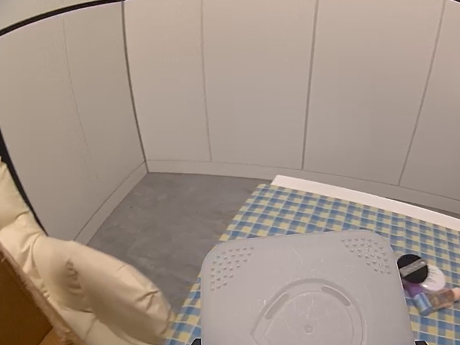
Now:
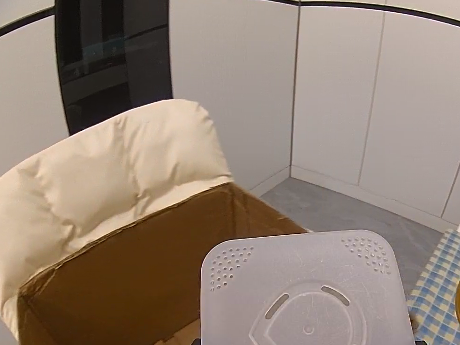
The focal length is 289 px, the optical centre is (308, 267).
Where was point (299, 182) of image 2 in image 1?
[156, 175]
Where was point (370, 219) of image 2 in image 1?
[228, 192]
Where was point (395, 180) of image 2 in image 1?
[245, 145]
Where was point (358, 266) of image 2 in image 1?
moved
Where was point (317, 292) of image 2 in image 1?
moved
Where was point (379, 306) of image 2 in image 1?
moved
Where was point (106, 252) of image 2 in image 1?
out of view
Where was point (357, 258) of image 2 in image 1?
moved
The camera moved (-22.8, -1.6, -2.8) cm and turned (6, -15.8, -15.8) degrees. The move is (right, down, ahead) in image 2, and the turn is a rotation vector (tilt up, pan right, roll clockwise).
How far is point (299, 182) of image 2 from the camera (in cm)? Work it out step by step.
Match in image 1: (156, 175)
Lens distortion: too large to triangulate
Depth ~ 162.1 cm
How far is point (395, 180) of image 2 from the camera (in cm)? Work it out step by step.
Match in image 1: (245, 145)
Lens distortion: too large to triangulate
Depth ~ 134.2 cm
